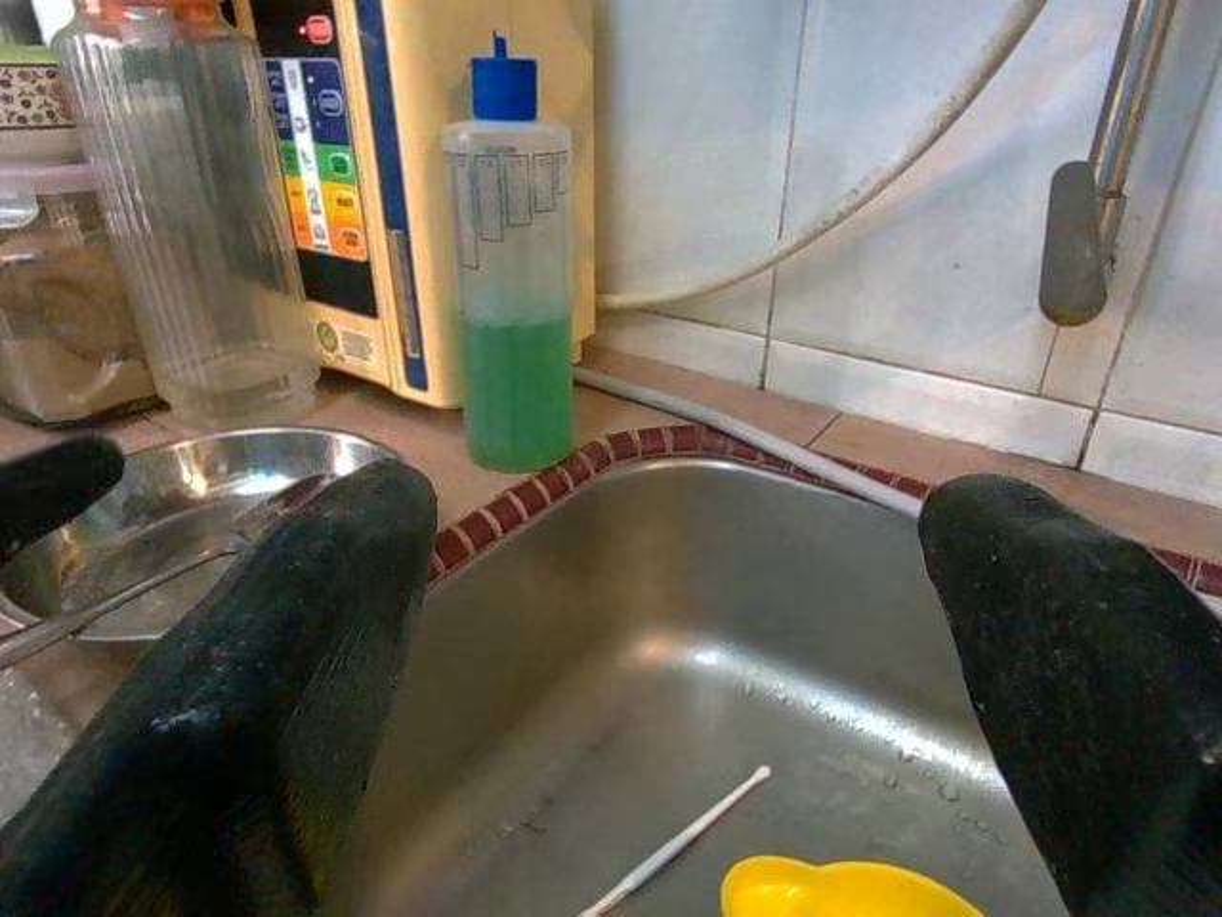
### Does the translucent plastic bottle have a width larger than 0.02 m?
yes

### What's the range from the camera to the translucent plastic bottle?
0.363 m

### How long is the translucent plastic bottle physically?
0.192 m

